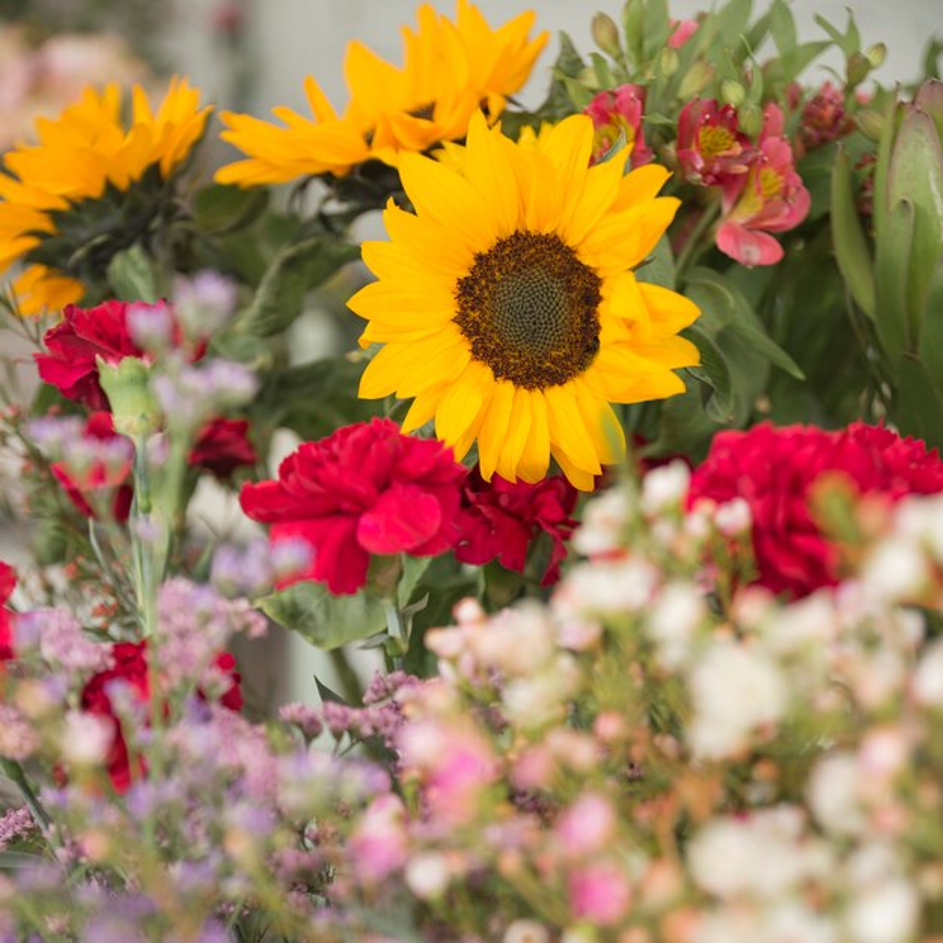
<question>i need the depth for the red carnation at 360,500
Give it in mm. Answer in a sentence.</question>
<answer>From the look of it, the red carnation at 360,500 is 602 mm from the camera.</answer>
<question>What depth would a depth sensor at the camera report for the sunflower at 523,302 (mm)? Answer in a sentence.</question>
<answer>The sunflower at 523,302 sits 671 mm from the camera.</answer>
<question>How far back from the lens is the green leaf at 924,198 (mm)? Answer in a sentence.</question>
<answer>From where the picture was taken, the green leaf at 924,198 is about 679 mm away.</answer>
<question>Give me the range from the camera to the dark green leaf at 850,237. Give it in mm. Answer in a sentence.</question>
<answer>The dark green leaf at 850,237 is at a depth of 709 mm.</answer>
